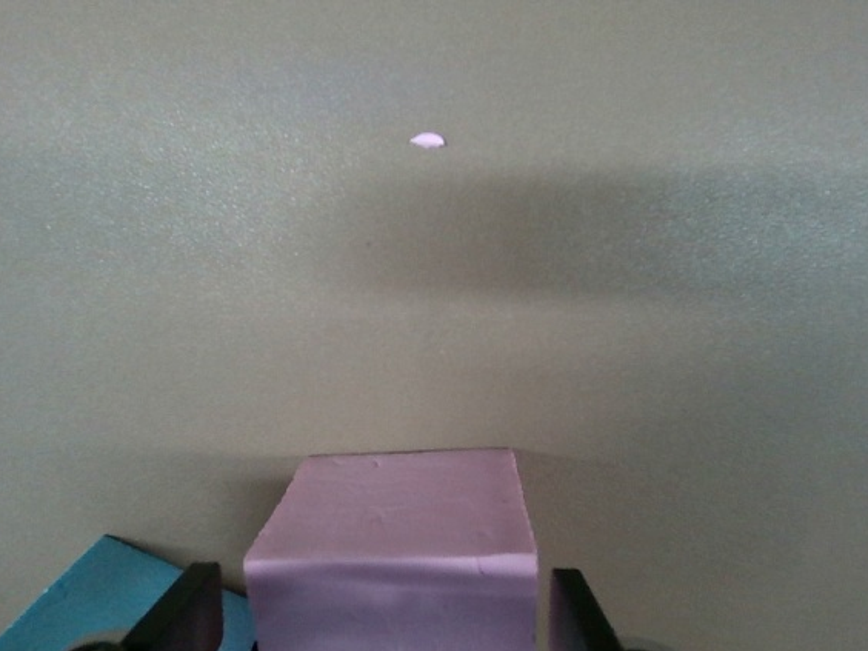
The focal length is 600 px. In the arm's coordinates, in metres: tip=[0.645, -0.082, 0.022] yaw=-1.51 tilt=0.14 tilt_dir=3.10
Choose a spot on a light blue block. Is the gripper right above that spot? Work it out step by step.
Light blue block: pixel (88, 608)
Where the gripper would land: (386, 601)
Gap right in the image ≈ -0.082 m
Gap up in the image ≈ 0.000 m
Image right, in the arm's axes = (cos(yaw), sin(yaw)) = (cos(-1.51), sin(-1.51)) = (0.061, -0.998)
Image up, in the arm's axes = (-sin(yaw), cos(yaw)) = (0.998, 0.061)
Move = gap right · image right + gap up · image up = -0.082 · (0.061, -0.998) + 0.000 · (0.998, 0.061) = (-0.005, 0.082) m
Goal = tip + move = (0.645, -0.082) + (-0.005, 0.082) = (0.640, 0.000) m
Length of the move = √((-0.005)² + 0.082²) = 0.082 m
Lined up (within 0.02 m)? 0.082 ≥ 0.02, so no
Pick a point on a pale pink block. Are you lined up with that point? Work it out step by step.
Pale pink block: pixel (390, 602)
Where the gripper would land: (386, 601)
Gap right in the image ≈ 0.004 m
Gap up in the image ≈ 0.021 m
Image right, in the arm's axes = (cos(yaw), sin(yaw)) = (cos(-1.51), sin(-1.51)) = (0.061, -0.998)
Image up, in the arm's axes = (-sin(yaw), cos(yaw)) = (0.998, 0.061)
Move = gap right · image right + gap up · image up = 0.004 · (0.061, -0.998) + 0.021 · (0.998, 0.061) = (0.021, -0.003) m
Goal = tip + move = (0.645, -0.082) + (0.021, -0.003) = (0.666, -0.085) m
Length of the move = √(0.021² + (-0.003)²) = 0.021 m
Lined up (within 0.02 m)? 0.021 ≥ 0.02, so no
